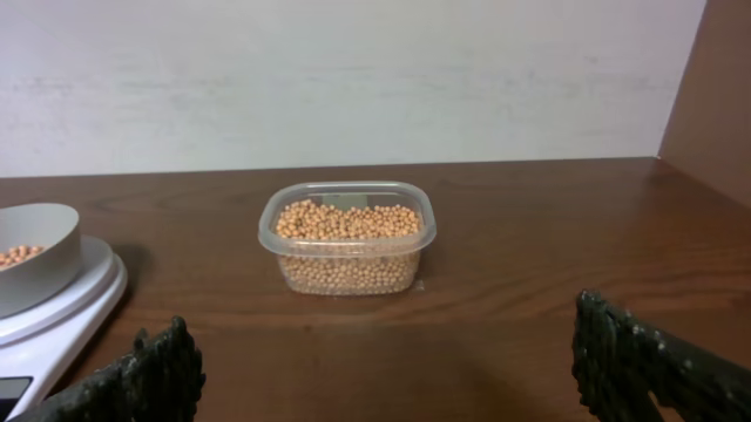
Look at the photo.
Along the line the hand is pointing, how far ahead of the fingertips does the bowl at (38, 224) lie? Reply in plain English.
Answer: The gripper's remaining advance to be level with the bowl at (38, 224) is 25.0 cm.
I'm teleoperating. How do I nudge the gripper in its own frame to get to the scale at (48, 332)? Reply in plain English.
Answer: The hand-frame displacement from the fingertips to the scale at (48, 332) is 25.9 cm to the left, 14.4 cm down and 15.9 cm forward.
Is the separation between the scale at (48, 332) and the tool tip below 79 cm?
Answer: Yes
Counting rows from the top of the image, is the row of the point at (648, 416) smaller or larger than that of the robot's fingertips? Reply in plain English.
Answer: The row number is larger for the point at (648, 416).
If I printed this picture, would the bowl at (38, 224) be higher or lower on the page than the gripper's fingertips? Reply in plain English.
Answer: The bowl at (38, 224) is higher in the picture.
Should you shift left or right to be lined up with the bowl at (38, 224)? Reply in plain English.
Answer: To center on the bowl at (38, 224), the arm must translate left.
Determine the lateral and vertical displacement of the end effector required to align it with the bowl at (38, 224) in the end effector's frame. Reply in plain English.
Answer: The in-plane displacement from the gripper axis to the bowl at (38, 224) amounts to 32.3 cm to the left and 9.3 cm down.
